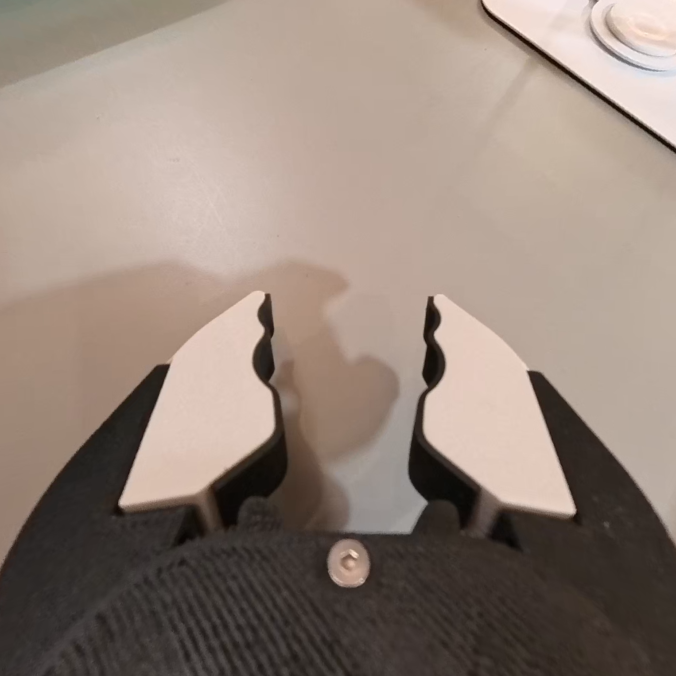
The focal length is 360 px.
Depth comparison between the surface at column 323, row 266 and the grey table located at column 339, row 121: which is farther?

the grey table located at column 339, row 121

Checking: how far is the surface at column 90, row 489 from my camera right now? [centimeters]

6.7 cm

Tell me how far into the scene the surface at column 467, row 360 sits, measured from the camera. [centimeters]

9.5 cm

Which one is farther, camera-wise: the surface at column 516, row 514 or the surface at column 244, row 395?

the surface at column 244, row 395

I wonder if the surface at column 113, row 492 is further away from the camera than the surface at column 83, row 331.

no

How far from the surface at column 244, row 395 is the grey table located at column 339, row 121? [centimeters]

19.6 cm

